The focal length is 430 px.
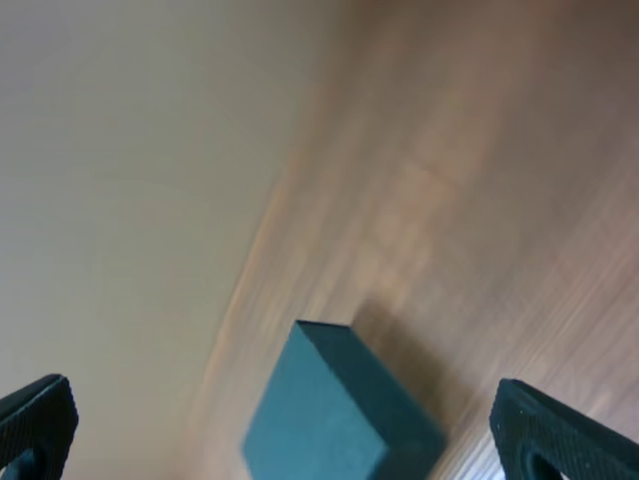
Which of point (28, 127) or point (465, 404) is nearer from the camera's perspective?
point (465, 404)

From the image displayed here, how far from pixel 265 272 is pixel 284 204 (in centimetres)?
12.1

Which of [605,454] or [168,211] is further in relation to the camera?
[168,211]

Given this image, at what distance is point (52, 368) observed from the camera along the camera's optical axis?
0.738 metres

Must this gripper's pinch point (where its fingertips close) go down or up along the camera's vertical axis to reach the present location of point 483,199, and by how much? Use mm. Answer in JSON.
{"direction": "up", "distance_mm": 73}

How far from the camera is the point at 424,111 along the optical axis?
51.2cm

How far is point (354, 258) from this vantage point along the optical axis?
559mm

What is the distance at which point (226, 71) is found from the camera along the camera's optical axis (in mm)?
656

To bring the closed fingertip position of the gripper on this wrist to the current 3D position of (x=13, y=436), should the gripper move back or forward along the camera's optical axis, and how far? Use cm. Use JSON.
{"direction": "back", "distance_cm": 2.5}

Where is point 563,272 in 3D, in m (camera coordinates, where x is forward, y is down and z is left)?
(0.354, 0.026, -0.191)

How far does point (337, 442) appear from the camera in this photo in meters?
0.401

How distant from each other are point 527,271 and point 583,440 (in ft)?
1.093

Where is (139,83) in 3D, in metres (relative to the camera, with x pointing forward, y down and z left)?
(0.606, -0.228, 0.263)

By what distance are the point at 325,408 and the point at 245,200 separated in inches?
17.29

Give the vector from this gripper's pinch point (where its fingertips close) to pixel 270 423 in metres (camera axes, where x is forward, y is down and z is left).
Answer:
(0.400, 0.176, 0.049)

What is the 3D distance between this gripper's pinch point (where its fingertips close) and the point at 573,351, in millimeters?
315

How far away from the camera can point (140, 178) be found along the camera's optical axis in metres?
0.665

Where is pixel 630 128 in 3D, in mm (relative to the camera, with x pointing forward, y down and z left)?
(337, -82, -229)

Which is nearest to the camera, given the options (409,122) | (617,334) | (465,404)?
(617,334)

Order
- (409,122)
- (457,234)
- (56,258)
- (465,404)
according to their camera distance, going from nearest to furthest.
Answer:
(465,404)
(457,234)
(409,122)
(56,258)

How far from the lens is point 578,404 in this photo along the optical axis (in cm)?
32.7

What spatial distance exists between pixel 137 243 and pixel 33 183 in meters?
0.181

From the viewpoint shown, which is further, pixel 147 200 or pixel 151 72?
pixel 147 200

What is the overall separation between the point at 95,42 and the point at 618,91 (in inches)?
23.38

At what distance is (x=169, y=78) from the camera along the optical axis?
622 mm

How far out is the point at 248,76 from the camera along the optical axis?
0.675 meters

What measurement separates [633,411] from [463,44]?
0.378 meters
